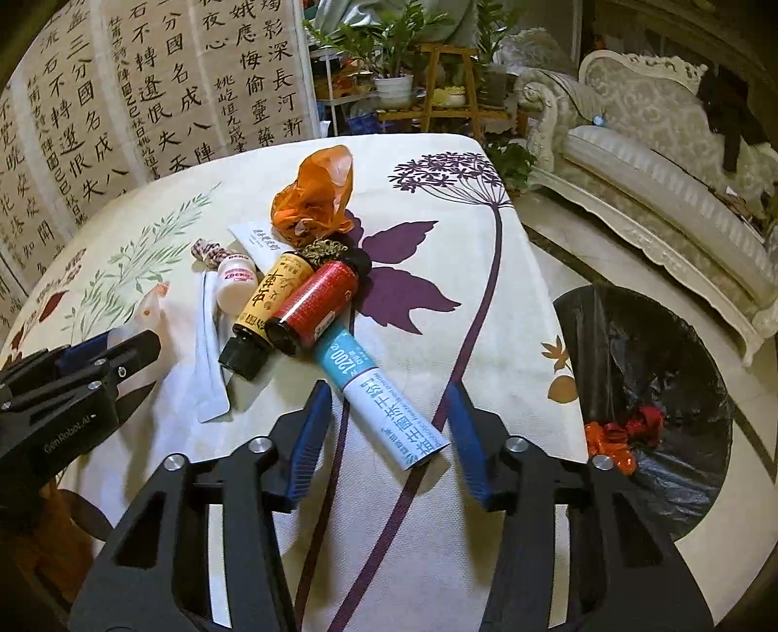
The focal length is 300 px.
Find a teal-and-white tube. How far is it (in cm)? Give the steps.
Location: (384, 404)
Edges: (358, 413), (391, 383)
Span in the image = √((391 − 358)² + (413 − 383)²) = 45 px
True span ≈ 1.8 cm
Distance = focal length × true span ÷ span in the image = 300 × 1.8 ÷ 45 = 12.0 cm
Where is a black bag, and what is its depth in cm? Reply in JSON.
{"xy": [608, 331], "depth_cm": 27.3}
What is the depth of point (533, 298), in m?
0.154
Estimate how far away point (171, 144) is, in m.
0.623
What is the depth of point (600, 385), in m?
0.254
